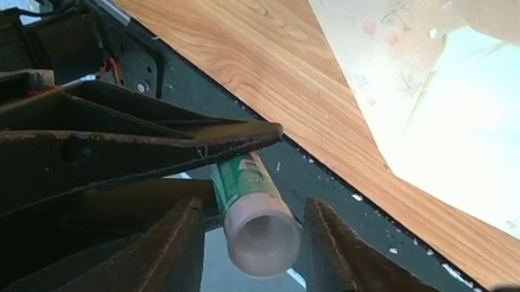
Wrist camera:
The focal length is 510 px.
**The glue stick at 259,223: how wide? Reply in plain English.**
About 1.8 cm across.

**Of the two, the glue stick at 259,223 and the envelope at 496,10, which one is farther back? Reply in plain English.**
The farther one is the envelope.

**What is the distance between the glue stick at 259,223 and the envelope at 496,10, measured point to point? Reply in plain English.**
roughly 17.1 cm

